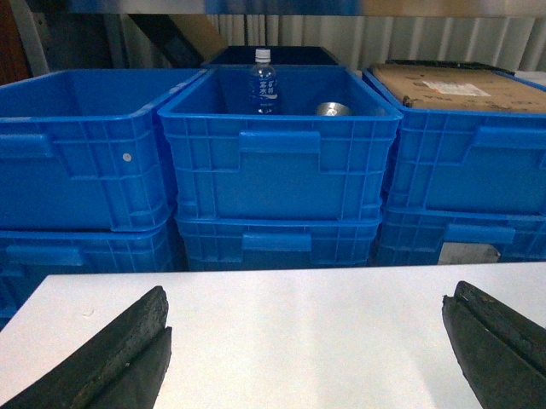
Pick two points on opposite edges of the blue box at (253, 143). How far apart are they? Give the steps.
Real size ≈ 28.9 cm
Edge pixels: (171, 143), (391, 143)
Size in the image = 391 - 171 = 220 px
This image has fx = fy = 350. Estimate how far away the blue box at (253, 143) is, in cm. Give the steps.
Distance = focal length * real size / size in the image = 350 * 28.9 / 220 = 46.0 cm
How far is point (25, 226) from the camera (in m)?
0.484
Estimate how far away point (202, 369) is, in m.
0.362
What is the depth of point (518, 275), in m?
0.492
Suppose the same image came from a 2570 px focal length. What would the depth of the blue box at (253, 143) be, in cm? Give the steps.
Distance = focal length * real size / size in the image = 2570 * 28.9 / 220 = 337.6 cm
